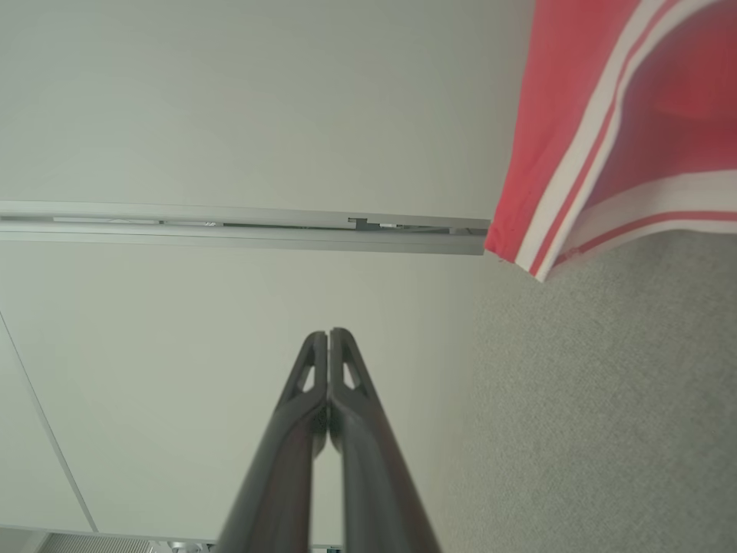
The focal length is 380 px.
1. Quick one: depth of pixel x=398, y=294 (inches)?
30.1 inches
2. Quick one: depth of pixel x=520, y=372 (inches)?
11.6 inches
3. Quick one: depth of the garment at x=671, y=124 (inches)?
5.2 inches
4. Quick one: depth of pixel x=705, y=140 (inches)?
5.1 inches
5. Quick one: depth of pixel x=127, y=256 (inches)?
28.7 inches
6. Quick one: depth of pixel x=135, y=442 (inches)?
36.5 inches
